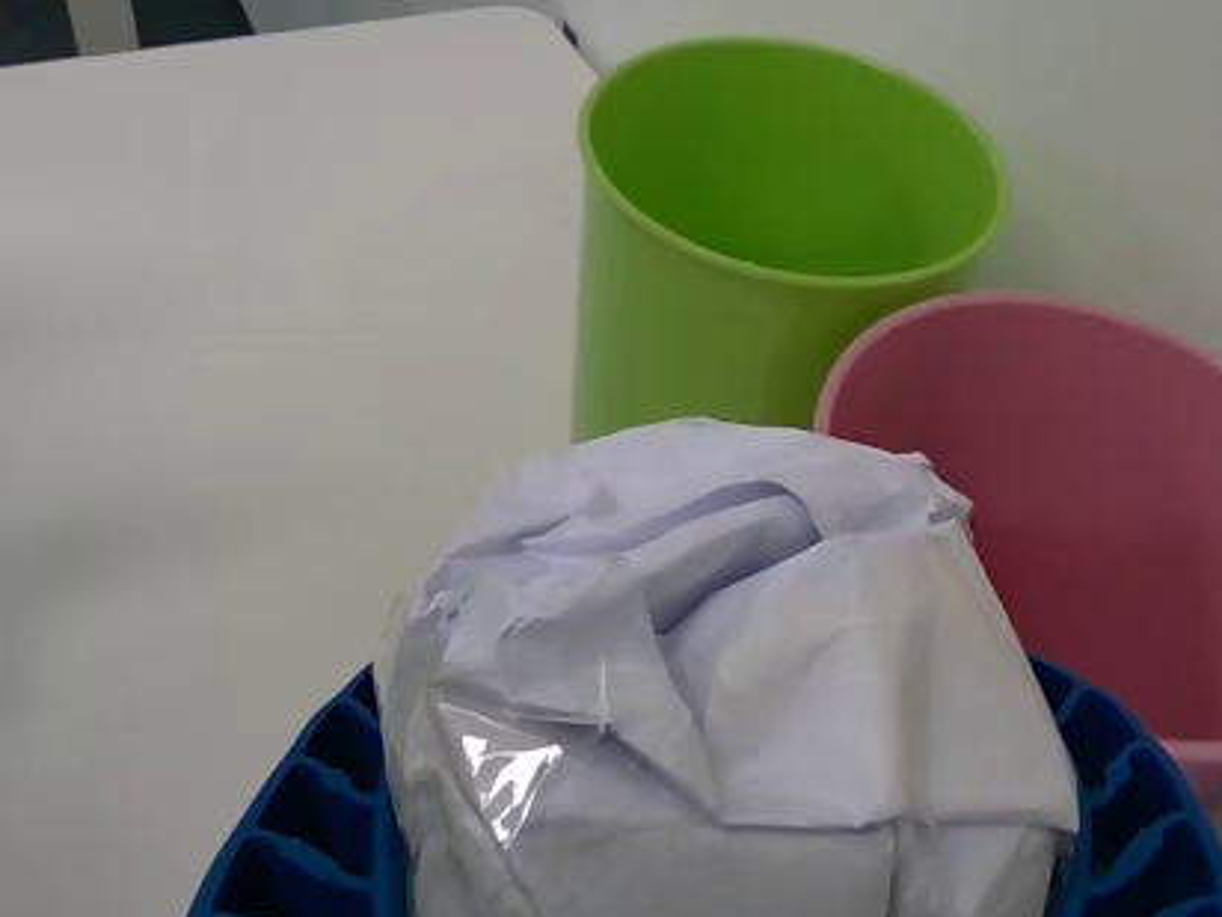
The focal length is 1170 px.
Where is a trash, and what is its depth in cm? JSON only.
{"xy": [719, 835], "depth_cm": 8.7}
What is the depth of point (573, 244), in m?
0.728
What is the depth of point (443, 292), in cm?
67.8
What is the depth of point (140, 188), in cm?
71.0
